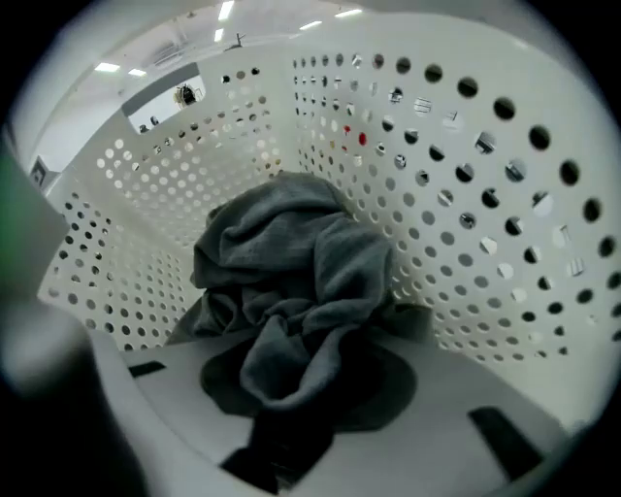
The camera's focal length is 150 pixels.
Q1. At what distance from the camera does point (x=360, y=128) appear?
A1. 8.2 centimetres

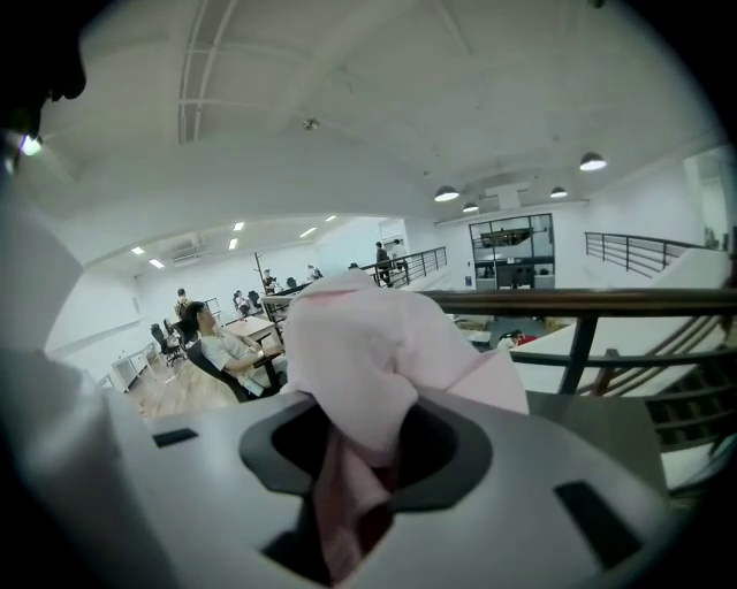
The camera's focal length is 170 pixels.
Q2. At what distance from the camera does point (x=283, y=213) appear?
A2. 241.1 centimetres

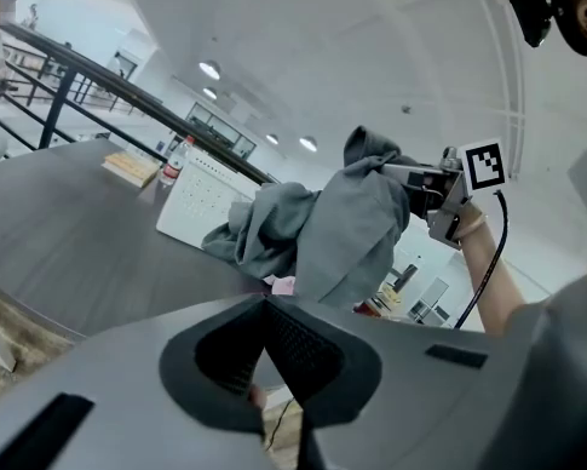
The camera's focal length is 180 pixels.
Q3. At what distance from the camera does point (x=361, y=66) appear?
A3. 239.1 centimetres

